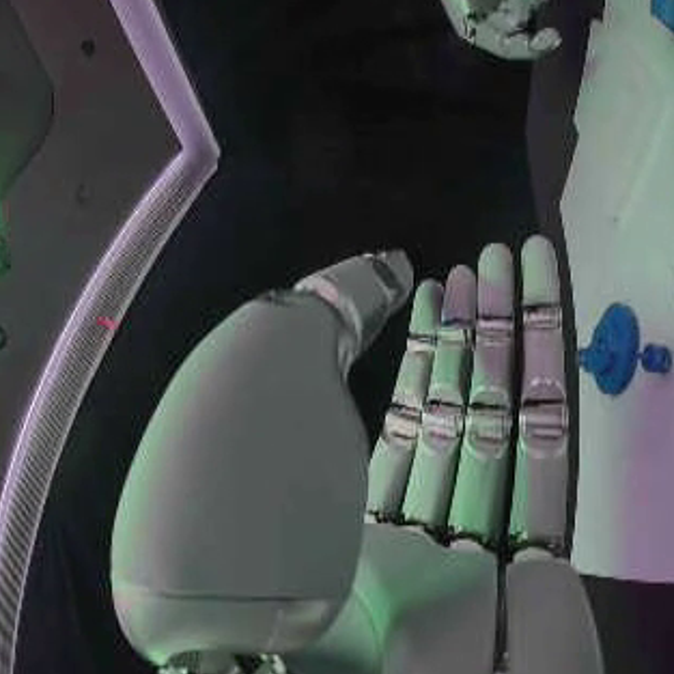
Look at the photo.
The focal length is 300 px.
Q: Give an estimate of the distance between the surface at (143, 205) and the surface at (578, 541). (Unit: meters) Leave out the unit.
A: 1.857
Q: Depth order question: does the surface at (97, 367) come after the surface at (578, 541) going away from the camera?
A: yes
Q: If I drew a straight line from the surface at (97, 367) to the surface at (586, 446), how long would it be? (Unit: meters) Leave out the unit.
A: 1.927
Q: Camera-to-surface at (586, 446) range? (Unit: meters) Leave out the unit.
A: 0.197
